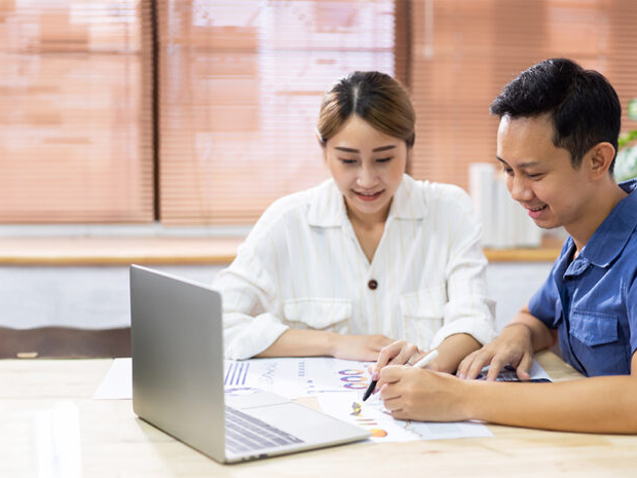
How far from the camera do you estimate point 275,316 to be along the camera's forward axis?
1.81 m

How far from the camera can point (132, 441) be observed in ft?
3.58

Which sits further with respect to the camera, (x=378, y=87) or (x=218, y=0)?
(x=218, y=0)

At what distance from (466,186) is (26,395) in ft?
6.89

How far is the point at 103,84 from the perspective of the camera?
2.97 m

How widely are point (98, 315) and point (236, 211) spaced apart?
2.25ft

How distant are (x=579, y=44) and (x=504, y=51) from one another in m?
0.32

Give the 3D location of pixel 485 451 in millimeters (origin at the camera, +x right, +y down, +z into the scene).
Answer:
(225, 287, 1015)

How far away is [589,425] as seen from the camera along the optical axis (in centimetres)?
106

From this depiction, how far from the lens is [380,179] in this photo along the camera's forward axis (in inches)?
68.4

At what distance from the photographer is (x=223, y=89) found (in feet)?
9.81

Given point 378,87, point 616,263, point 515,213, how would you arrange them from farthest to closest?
point 515,213, point 378,87, point 616,263

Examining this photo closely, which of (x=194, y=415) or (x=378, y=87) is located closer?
(x=194, y=415)

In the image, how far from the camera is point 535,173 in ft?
4.11

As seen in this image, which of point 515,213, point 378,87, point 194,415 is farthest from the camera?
point 515,213

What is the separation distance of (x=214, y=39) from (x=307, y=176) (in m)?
0.64

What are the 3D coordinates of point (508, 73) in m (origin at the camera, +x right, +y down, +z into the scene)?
(0.76, -0.66, 3.02)

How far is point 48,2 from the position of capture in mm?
2939

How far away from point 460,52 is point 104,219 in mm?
1564

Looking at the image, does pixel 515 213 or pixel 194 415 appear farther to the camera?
pixel 515 213

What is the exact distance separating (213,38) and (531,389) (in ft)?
7.32

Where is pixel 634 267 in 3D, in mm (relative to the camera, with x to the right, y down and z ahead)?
(512, 47, 1211)

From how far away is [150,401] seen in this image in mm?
1146
